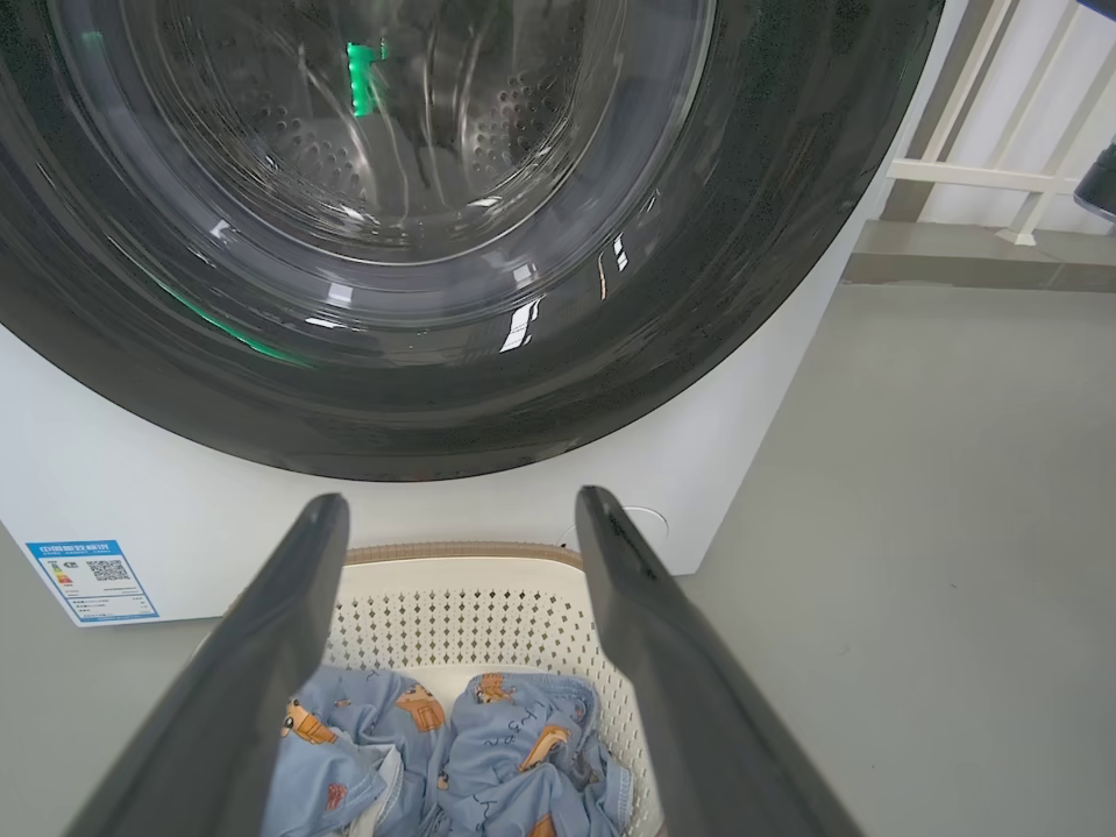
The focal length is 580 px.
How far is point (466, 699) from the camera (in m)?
0.439
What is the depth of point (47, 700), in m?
0.449
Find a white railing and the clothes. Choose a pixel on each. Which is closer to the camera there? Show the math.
White railing: pixel (1016, 116), depth ≈ 108.9 cm
Clothes: pixel (481, 746), depth ≈ 39.6 cm
Compare the depths: 39.6 < 108.9
Answer: clothes
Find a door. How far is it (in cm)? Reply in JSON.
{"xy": [388, 384], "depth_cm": 33.4}
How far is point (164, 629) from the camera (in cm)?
50.5
